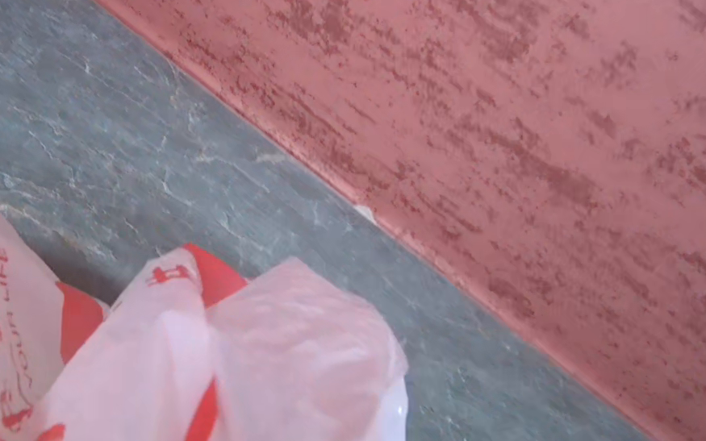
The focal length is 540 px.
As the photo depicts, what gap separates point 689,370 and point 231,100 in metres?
0.48

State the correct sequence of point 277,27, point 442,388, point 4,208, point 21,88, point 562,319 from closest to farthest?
1. point 4,208
2. point 21,88
3. point 442,388
4. point 277,27
5. point 562,319

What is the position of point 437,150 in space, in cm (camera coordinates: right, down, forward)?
(7.0, -6.0, 56.0)

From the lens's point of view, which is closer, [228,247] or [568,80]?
[228,247]

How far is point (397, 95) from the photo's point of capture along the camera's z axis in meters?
0.55

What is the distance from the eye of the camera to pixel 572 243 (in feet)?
1.87

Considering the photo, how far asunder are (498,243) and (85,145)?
1.303 feet

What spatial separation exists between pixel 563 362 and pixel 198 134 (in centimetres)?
40.7

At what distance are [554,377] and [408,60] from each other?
0.31 meters

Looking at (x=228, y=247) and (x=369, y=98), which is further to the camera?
(x=369, y=98)

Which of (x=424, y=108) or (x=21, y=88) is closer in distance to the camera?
(x=21, y=88)

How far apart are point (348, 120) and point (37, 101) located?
0.30m

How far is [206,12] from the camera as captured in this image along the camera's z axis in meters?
0.55

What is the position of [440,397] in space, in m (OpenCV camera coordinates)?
(0.064, 0.135, 0.480)

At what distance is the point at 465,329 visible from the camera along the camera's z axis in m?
0.56

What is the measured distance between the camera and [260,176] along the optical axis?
0.52 m

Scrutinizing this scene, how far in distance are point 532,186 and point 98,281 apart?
38.7 cm

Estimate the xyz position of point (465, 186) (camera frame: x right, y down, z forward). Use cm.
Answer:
(9.5, -2.9, 56.9)

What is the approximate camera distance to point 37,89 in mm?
420

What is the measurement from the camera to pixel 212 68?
57.8 centimetres

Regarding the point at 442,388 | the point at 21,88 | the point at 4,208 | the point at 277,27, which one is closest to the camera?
the point at 4,208

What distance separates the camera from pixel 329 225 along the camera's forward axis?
0.54m

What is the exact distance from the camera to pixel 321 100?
0.57 meters
